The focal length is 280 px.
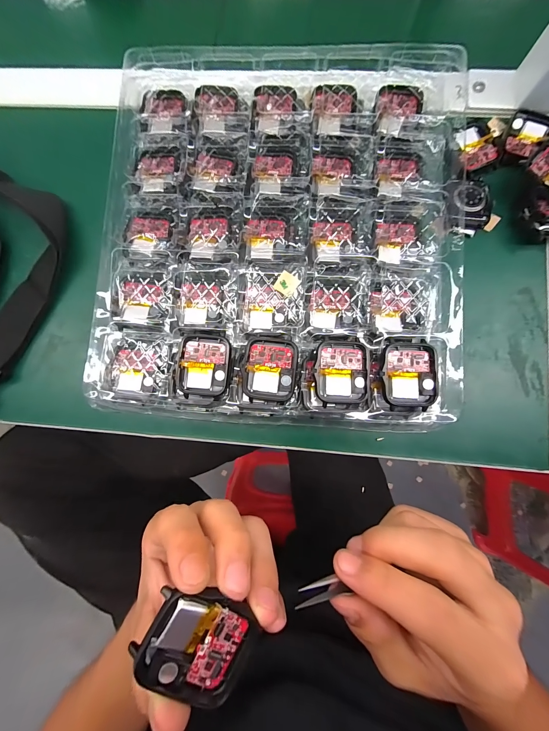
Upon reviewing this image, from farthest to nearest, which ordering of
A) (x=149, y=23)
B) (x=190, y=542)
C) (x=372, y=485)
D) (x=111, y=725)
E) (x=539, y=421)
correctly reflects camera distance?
(x=149, y=23)
(x=372, y=485)
(x=111, y=725)
(x=539, y=421)
(x=190, y=542)

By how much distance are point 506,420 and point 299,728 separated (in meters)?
0.339

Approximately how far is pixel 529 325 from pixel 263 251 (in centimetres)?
22.2

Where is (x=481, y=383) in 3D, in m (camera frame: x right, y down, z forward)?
(0.163, 0.014, 0.219)

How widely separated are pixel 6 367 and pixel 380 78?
391 mm

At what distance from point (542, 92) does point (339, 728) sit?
0.583 meters

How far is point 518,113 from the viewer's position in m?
0.230

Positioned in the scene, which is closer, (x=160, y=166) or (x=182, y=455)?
(x=160, y=166)

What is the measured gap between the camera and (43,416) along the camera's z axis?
24.3 centimetres

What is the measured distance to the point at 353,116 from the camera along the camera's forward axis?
0.226 m

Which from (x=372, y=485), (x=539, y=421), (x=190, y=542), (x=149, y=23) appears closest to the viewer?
(x=190, y=542)

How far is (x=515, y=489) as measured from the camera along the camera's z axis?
38.19 inches

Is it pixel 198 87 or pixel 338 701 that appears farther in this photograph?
pixel 338 701

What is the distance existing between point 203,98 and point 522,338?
32.7 cm

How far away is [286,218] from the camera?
8.58 inches

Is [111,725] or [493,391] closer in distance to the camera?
[493,391]

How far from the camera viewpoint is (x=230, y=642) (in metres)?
0.119

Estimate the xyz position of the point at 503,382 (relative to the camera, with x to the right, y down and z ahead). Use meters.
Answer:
(0.181, 0.014, 0.220)

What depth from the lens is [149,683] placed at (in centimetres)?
10.8

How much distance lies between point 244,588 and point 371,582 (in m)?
0.058

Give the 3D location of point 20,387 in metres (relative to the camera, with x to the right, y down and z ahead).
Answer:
(-0.220, 0.019, 0.240)

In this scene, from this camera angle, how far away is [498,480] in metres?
0.802

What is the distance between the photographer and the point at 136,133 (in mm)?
230
